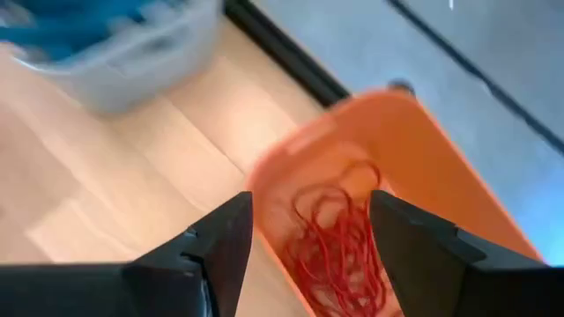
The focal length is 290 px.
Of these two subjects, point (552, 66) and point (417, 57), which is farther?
point (552, 66)

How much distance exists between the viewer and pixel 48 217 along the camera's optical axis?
8.22 inches

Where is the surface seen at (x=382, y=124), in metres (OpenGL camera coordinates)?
(0.080, 0.027, -0.227)

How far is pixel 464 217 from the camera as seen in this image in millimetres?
212

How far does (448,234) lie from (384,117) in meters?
0.163

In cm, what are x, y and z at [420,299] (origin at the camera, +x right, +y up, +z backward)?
(3.6, -3.7, -7.4)

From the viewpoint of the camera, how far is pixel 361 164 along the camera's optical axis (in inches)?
10.38

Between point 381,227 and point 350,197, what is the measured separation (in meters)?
0.162

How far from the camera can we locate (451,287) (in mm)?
62

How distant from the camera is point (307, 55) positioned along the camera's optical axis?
0.269 meters

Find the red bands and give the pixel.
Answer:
(339,242)

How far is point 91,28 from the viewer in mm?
211

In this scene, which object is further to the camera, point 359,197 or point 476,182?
point 359,197

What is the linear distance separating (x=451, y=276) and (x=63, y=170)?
258 millimetres

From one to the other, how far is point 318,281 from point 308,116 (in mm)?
144

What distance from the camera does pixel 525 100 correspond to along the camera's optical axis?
1.418m

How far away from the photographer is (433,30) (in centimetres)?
141.6

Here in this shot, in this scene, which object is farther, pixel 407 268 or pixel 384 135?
pixel 384 135
